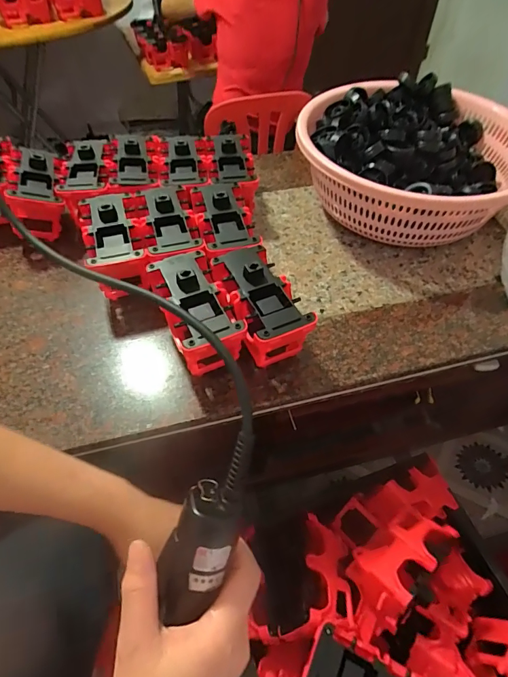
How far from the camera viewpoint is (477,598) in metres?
0.672

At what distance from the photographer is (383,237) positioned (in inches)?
25.59

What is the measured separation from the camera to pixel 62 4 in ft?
4.084

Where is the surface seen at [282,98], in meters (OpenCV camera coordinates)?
(0.091, -0.755, 1.242)

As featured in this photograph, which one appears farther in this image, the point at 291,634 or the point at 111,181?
the point at 111,181

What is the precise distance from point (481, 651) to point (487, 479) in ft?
1.937

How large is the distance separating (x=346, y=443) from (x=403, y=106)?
2.531 feet

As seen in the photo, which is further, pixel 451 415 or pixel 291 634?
pixel 451 415

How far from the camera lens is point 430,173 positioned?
69.7 centimetres

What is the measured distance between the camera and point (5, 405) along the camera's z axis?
1.586 ft

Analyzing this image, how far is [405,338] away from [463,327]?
9.2 centimetres

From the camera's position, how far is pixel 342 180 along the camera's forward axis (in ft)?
1.963

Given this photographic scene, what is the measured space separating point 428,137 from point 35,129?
195.4cm

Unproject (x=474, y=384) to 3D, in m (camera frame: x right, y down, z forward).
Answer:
(0.557, 0.117, 0.998)

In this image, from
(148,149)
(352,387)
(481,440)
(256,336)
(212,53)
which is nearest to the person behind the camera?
(256,336)

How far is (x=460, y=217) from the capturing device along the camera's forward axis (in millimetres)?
591

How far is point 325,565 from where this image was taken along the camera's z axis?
1.875 feet

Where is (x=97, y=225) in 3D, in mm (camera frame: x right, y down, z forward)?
(-220, -159, 555)

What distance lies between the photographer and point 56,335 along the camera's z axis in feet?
1.812

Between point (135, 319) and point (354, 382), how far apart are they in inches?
12.66

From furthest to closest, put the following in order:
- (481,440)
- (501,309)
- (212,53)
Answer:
(212,53)
(481,440)
(501,309)

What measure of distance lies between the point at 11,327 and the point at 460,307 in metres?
0.662

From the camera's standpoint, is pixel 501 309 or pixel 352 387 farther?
pixel 501 309
